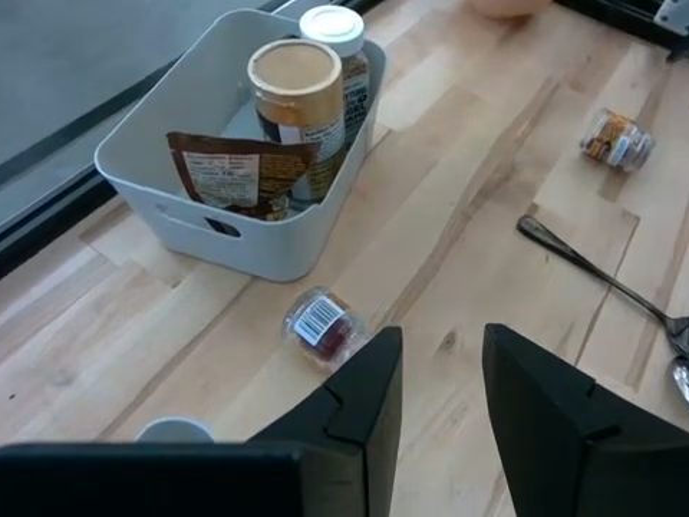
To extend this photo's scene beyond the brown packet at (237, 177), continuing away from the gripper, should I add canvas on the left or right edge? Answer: left
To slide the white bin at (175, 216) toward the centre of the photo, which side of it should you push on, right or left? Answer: left
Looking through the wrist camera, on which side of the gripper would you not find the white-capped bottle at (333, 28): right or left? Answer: right
